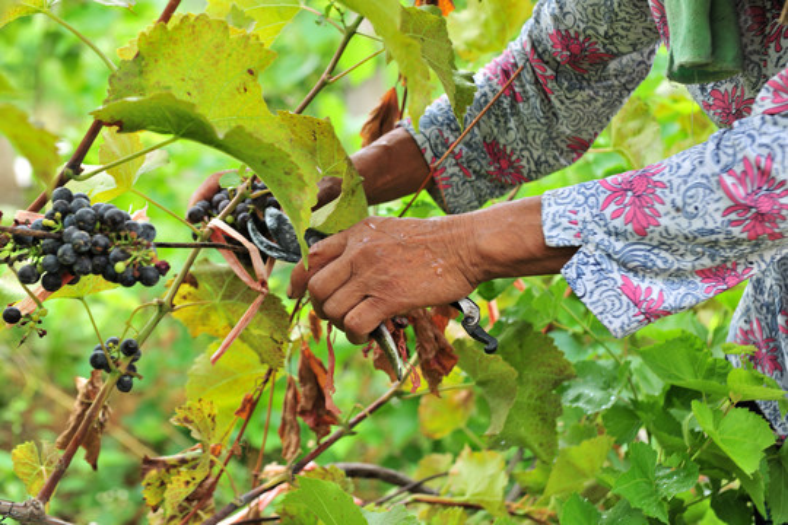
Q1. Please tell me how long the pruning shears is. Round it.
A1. 19 centimetres or so.

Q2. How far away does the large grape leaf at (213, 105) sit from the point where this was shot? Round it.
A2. Somewhere near 79 centimetres.

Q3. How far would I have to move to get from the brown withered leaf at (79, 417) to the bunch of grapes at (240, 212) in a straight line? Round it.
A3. I get 18 centimetres.

